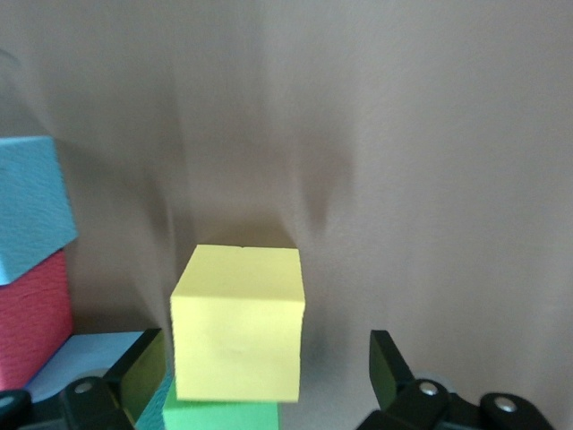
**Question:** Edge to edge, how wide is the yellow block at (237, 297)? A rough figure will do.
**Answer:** 5 centimetres

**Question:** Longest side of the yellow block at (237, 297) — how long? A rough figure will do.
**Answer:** 8 centimetres

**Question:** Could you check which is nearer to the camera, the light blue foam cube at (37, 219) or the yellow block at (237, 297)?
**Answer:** the yellow block

